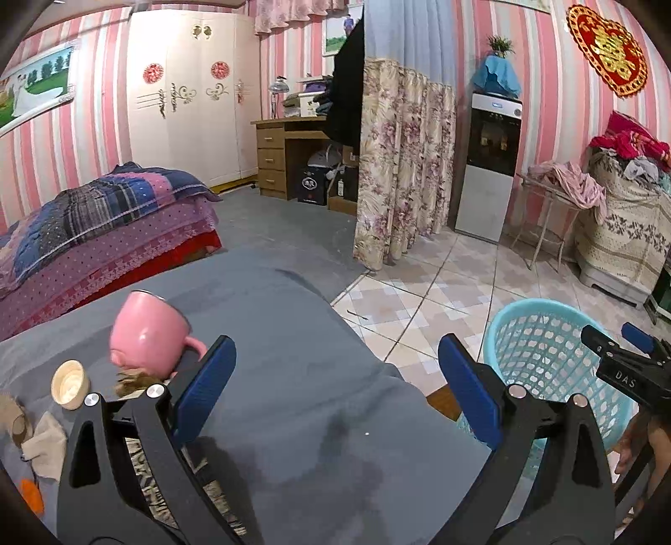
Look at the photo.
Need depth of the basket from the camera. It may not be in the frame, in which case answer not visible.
30.0 cm
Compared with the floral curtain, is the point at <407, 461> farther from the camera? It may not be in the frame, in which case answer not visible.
no
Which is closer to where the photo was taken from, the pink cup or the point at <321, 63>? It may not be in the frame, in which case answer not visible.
the pink cup
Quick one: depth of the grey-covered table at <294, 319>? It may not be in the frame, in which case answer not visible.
27.8 cm
